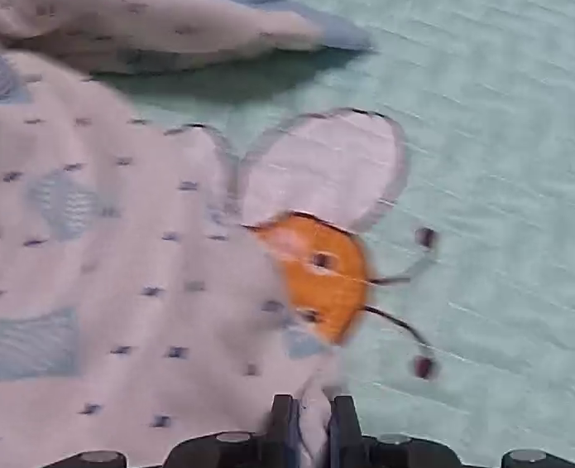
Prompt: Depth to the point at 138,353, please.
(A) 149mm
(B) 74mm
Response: (A)

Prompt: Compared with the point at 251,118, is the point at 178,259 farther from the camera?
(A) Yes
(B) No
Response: (B)

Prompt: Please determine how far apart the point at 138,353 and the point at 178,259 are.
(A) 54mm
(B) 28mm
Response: (B)

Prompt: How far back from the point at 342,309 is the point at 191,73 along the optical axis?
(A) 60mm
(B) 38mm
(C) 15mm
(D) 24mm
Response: (A)

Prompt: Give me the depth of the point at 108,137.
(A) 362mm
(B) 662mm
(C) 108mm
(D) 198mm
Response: (D)

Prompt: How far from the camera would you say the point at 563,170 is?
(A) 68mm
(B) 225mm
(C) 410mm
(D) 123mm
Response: (B)

